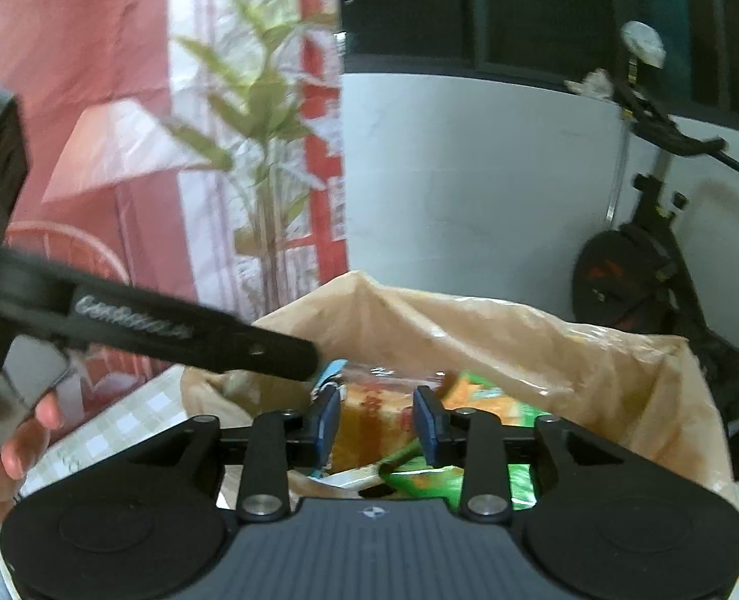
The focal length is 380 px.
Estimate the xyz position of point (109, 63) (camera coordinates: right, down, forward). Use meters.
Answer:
(-0.358, -0.325, 0.361)

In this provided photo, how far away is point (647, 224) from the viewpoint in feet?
3.03

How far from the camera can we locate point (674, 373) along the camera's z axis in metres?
0.20

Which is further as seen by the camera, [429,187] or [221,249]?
[429,187]

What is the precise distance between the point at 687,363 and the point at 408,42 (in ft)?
4.15

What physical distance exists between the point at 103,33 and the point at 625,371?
0.70 metres

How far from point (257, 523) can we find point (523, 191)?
1.34 m

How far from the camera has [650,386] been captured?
0.736 feet

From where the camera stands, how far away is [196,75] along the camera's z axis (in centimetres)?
47.7

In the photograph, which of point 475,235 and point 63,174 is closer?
point 63,174

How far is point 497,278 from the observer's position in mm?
1332

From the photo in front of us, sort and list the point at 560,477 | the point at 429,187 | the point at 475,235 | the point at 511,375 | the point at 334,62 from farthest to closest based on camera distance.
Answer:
the point at 475,235 > the point at 429,187 > the point at 334,62 > the point at 511,375 > the point at 560,477

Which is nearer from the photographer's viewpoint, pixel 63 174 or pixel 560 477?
pixel 560 477

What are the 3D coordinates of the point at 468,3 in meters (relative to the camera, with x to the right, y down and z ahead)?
(0.342, -1.042, 1.017)

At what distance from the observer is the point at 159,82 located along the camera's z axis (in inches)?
17.11

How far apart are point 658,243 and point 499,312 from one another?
3.250ft

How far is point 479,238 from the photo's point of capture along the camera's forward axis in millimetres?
1251

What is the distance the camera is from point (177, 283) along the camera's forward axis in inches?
22.53

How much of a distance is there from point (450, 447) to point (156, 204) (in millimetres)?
562

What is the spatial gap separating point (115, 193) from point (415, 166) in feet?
2.82

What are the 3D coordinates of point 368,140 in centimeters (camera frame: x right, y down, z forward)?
(-0.4, -45.5, 103.1)

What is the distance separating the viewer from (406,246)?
120.8 centimetres

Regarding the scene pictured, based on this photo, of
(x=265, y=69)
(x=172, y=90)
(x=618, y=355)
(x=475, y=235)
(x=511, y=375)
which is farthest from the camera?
(x=475, y=235)
